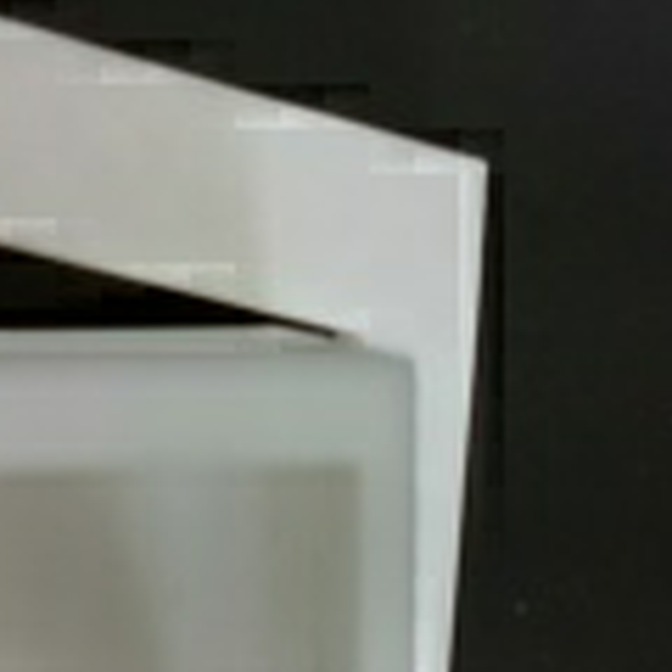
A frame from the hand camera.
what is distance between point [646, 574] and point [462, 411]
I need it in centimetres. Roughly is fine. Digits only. 6
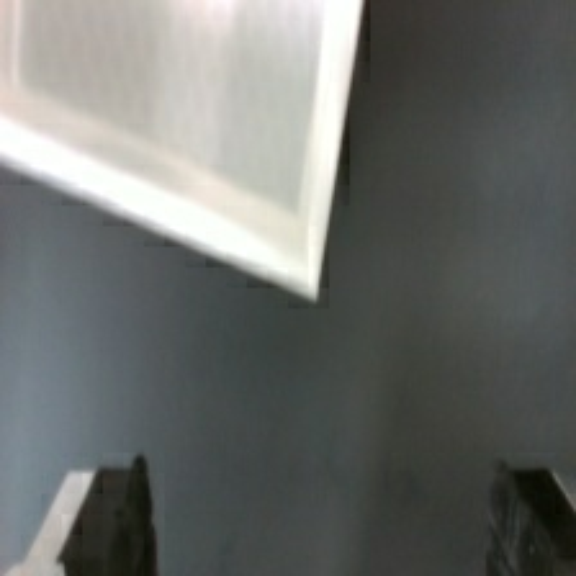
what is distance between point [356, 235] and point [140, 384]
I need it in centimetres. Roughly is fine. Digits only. 9
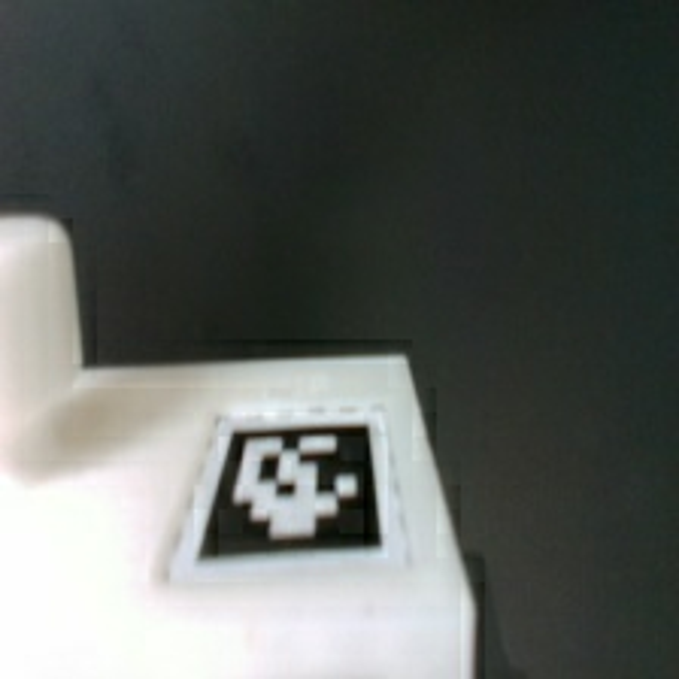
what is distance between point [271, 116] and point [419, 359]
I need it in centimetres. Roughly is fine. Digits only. 6
